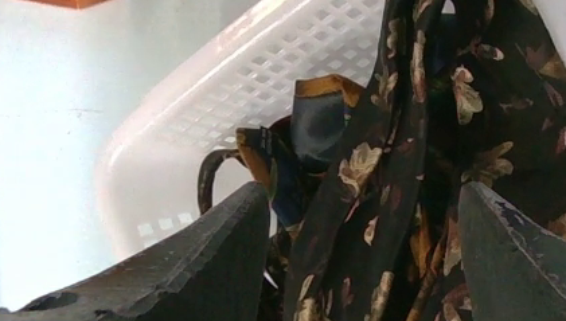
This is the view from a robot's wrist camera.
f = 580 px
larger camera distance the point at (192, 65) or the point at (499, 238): point at (192, 65)
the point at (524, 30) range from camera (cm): 21
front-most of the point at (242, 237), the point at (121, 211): point at (242, 237)
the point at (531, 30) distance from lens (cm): 21
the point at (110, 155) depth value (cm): 34
